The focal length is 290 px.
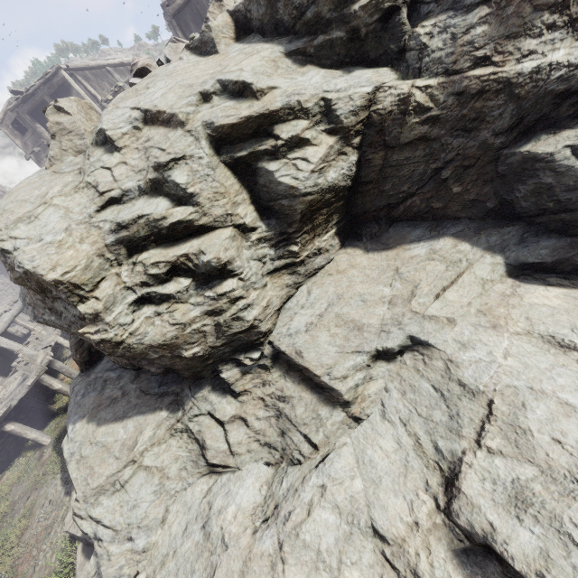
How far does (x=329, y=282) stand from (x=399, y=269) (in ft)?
3.81

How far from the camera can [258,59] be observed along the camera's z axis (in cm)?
410

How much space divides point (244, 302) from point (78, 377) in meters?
5.54

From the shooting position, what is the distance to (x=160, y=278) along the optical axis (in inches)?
165

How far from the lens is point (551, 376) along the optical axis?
317 cm

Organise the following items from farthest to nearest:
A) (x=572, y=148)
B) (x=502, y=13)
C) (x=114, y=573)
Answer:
(x=114, y=573), (x=572, y=148), (x=502, y=13)

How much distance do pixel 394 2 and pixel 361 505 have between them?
636cm

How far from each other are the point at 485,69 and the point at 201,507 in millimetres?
7354

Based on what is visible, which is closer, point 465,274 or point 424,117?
point 424,117

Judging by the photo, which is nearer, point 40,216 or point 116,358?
point 40,216

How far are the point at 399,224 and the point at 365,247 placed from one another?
747 mm

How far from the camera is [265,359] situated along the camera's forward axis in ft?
16.0

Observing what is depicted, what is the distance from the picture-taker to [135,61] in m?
4.88

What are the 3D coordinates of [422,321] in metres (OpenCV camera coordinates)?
(1.92, 0.48, 4.18)

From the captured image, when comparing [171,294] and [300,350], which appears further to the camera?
[300,350]

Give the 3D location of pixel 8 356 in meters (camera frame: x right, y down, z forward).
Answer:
(-16.63, 3.99, 17.14)

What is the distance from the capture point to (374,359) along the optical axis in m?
4.36

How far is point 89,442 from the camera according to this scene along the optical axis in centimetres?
544

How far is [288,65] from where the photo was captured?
13.9ft

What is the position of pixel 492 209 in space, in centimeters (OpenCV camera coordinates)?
(330, -128, 468)

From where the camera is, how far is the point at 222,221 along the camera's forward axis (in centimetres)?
411

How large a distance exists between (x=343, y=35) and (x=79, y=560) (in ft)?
38.0

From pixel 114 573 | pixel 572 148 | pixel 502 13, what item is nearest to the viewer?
pixel 502 13
